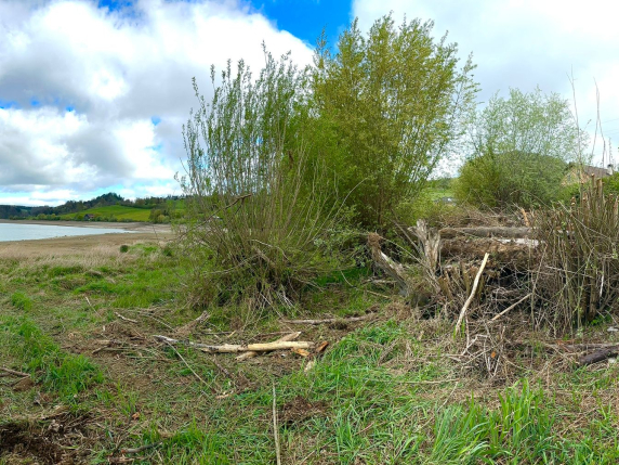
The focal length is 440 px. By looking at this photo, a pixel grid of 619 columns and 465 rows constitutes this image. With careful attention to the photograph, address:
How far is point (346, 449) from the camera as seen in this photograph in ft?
10.1

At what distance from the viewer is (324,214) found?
825 cm

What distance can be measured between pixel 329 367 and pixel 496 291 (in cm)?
238

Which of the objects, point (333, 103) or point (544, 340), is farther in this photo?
point (333, 103)

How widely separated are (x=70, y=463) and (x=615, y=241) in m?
5.50

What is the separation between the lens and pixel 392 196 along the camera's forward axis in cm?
994

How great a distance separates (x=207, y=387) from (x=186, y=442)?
97cm

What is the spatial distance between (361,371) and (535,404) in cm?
158

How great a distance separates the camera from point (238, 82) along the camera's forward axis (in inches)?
276

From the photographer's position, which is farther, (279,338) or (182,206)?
(182,206)

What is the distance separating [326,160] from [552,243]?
173 inches

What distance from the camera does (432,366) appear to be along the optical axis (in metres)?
4.13

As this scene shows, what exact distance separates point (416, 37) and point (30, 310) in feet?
30.2

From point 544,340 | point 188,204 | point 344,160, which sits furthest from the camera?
point 344,160

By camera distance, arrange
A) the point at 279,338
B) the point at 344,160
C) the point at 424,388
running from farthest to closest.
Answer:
1. the point at 344,160
2. the point at 279,338
3. the point at 424,388

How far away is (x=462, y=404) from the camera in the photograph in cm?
337

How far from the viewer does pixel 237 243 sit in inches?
274

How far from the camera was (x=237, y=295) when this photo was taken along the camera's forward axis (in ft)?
22.6

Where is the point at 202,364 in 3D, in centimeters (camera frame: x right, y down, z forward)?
(-113, 142, 484)

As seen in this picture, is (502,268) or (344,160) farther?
(344,160)

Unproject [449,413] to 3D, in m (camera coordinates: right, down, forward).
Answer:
(1.01, 1.30, 3.13)

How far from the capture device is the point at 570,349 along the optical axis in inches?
165

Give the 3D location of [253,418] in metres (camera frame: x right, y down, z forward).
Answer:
(-0.45, 1.52, 3.66)
